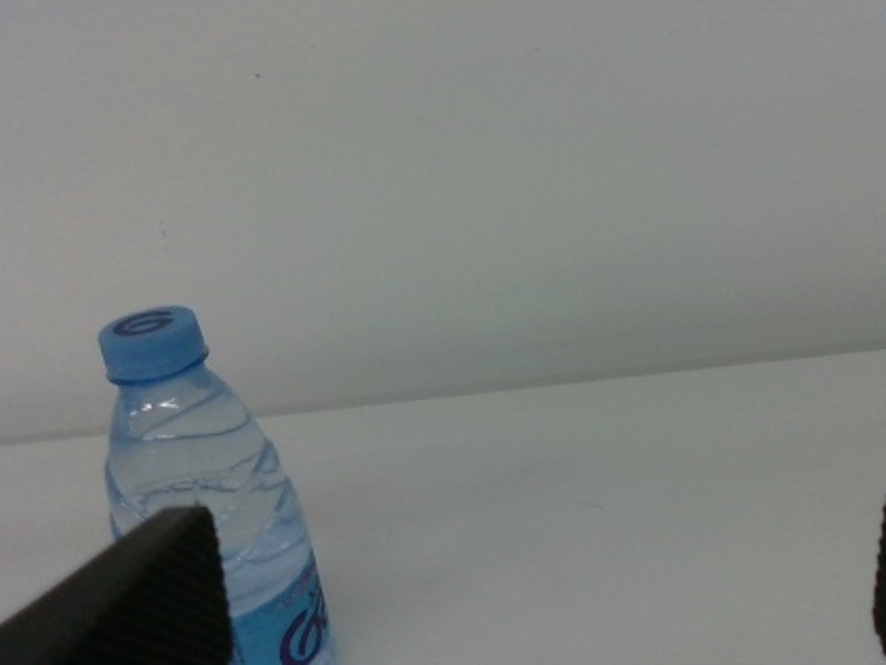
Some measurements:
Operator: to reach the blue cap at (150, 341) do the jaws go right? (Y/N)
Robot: N
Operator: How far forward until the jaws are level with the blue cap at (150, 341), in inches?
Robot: 8
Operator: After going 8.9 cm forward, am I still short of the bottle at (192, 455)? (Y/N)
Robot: Y
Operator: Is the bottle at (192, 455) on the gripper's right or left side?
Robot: left
